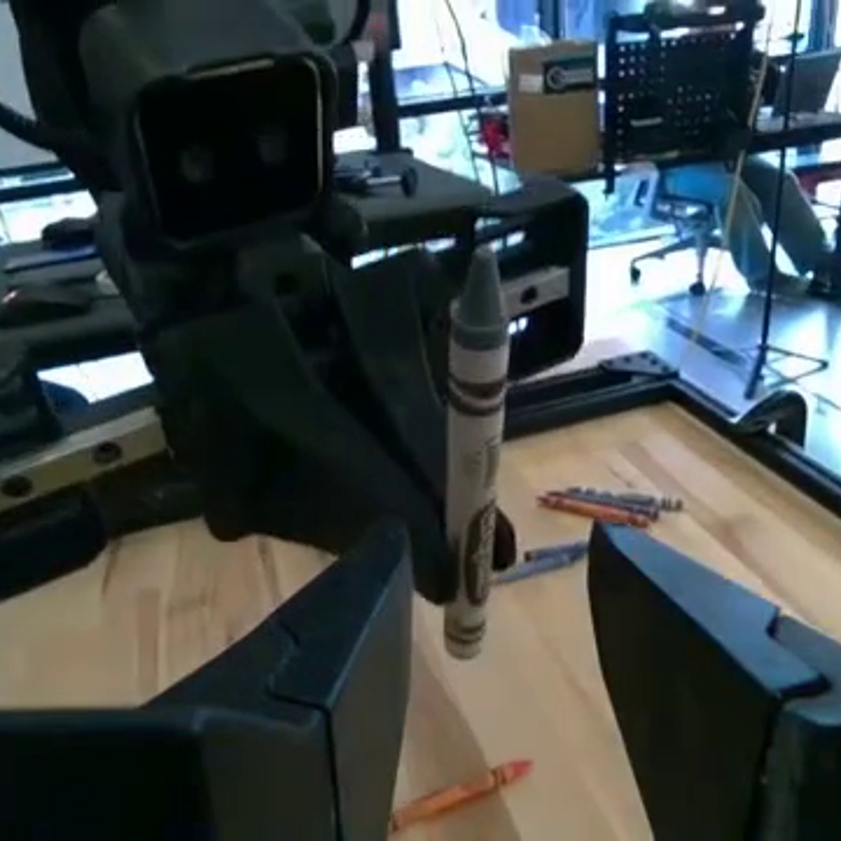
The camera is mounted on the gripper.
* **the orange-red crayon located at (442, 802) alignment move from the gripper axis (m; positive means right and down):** [-0.01, +0.26]
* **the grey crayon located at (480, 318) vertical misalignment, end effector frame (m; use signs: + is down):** -0.03
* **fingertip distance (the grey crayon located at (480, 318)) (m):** 0.03
